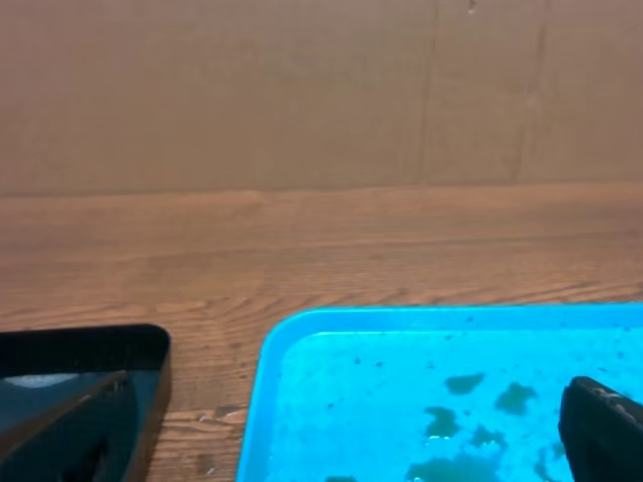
Of the two, point 26,251 and point 611,418, which one is farther back? -> That would be point 26,251.
Give me the depth of point 277,68. Answer in centimeters. -> Estimated at 53.6 cm.
What depth does the camera see point 592,131 at, in centimeters? -> The depth is 58.5 cm.
